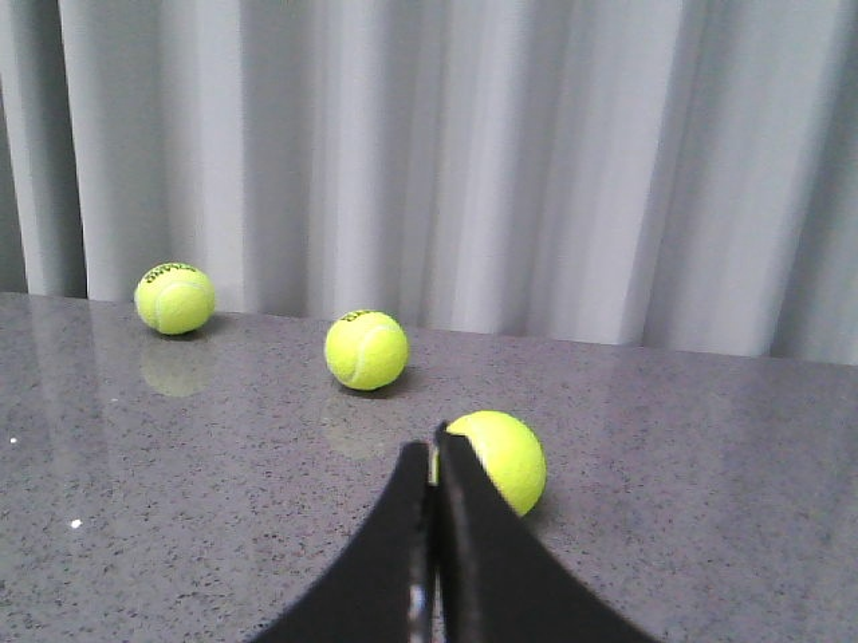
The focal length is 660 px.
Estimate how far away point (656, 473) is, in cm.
47.0
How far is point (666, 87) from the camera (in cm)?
60.8
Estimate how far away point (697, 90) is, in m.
0.64
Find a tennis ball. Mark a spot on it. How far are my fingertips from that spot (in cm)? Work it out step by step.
Where the fingertips would meet: at (441, 487), depth: about 11.7 cm
Tennis ball: at (365, 342), depth: about 51.7 cm
Ahead = object depth - fingertip depth = 51.7 - 11.7 = 40.0 cm
Right of the fingertips: about -5.0 cm
Down from the fingertips: about -0.3 cm
Distance = sqrt(ahead^2 + right^2 + down^2) = sqrt(40.0^2 + (-5.0)^2 + (-0.3)^2) = 40.3 cm
